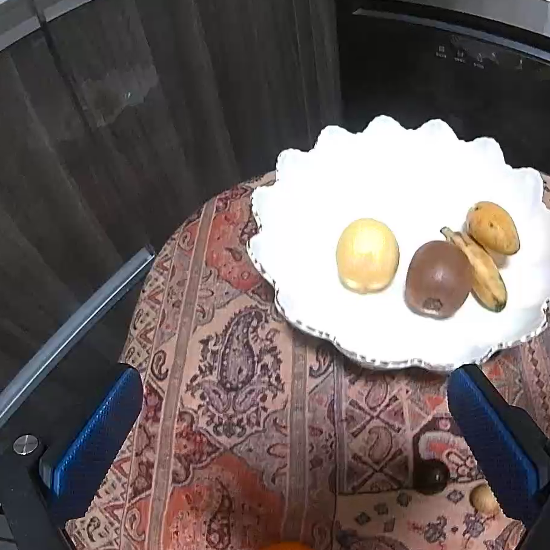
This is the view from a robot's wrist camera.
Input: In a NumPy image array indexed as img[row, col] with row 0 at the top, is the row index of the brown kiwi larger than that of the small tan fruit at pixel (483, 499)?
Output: no
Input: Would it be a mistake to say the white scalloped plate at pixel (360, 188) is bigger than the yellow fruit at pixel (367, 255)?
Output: no
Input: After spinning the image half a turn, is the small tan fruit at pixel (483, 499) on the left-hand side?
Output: yes
